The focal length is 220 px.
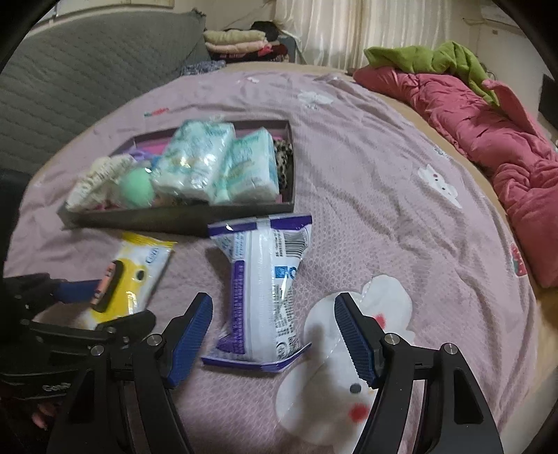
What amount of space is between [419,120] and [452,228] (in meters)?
0.568

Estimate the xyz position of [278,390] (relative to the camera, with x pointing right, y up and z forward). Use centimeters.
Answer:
(0.2, -9.4, 11.0)

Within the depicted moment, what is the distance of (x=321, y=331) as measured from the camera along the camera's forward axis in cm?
13.3

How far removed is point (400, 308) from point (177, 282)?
17.5 centimetres

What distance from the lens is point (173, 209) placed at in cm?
16.0

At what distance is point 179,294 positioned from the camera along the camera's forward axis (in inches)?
5.96

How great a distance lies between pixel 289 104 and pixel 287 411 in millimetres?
517

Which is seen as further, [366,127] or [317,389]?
[366,127]

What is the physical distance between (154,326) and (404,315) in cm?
18.5

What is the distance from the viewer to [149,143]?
324 millimetres

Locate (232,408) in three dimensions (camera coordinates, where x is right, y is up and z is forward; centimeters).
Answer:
(-2.6, -10.4, 10.0)

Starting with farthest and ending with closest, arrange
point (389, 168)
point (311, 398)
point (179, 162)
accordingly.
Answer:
point (389, 168) > point (179, 162) > point (311, 398)

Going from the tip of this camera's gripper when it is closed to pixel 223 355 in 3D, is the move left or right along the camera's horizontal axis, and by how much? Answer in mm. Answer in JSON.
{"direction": "left", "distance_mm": 30}

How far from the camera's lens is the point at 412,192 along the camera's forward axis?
0.234m

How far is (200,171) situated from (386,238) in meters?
0.178

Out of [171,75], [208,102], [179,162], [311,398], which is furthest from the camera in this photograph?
[171,75]

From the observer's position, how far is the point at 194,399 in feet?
0.334

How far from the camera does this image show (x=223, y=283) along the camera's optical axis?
0.158m

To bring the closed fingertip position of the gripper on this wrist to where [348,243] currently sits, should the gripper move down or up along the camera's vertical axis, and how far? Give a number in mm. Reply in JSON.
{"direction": "up", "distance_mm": 33}

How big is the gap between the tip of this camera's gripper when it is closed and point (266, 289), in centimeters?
1.5

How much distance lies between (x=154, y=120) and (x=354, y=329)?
56.8 centimetres

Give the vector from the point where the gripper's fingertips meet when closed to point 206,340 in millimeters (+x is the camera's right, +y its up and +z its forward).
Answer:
(-48, -33, 3)

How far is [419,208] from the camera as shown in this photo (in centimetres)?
21.7

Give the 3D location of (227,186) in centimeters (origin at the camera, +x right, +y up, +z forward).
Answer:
(-3.8, 4.2, 16.4)

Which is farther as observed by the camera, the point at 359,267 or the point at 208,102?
the point at 208,102

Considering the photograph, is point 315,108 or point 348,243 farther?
point 315,108

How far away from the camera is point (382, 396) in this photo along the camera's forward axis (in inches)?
1.79
